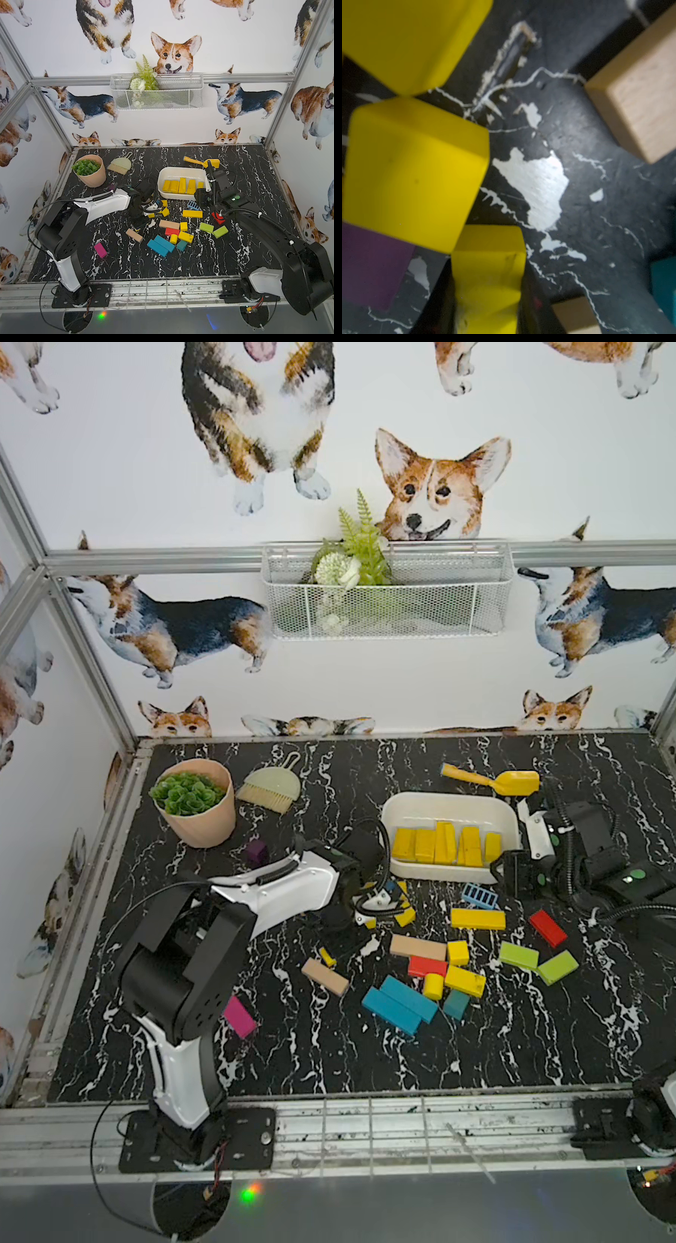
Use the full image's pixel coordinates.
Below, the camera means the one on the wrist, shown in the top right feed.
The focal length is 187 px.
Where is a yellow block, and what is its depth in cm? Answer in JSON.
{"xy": [487, 277], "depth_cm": 7.5}
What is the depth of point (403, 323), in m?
0.11
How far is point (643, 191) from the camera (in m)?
0.08
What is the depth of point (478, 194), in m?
0.08
